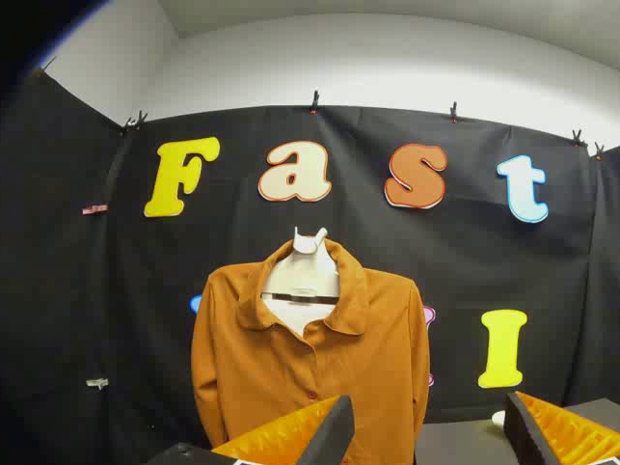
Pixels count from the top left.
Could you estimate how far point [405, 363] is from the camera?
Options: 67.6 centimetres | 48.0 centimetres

48.0 centimetres

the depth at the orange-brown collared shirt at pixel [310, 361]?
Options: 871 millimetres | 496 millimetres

496 millimetres

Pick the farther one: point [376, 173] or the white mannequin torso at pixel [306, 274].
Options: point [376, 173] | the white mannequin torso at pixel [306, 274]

point [376, 173]

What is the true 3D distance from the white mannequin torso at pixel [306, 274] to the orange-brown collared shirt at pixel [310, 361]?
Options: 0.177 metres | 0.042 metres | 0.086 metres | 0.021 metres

0.177 metres

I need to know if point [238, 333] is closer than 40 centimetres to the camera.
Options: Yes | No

No

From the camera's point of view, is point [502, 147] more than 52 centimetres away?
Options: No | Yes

Yes

